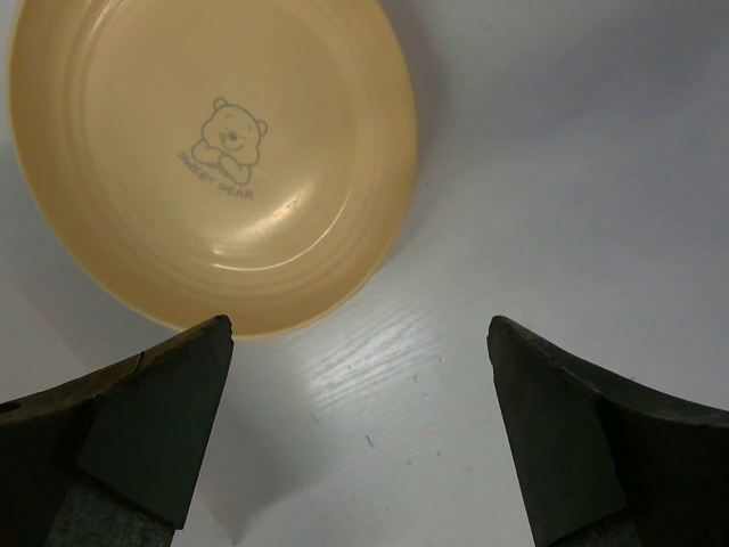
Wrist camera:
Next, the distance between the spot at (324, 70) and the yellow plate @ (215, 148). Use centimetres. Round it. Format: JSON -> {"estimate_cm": 7}
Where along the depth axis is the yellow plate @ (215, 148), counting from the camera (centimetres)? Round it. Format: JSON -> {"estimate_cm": 23}
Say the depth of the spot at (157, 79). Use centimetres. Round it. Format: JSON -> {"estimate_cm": 22}
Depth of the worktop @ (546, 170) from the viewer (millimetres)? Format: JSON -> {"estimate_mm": 215}
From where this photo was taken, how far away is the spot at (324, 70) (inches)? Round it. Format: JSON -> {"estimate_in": 8}
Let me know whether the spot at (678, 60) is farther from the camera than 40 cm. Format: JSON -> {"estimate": false}
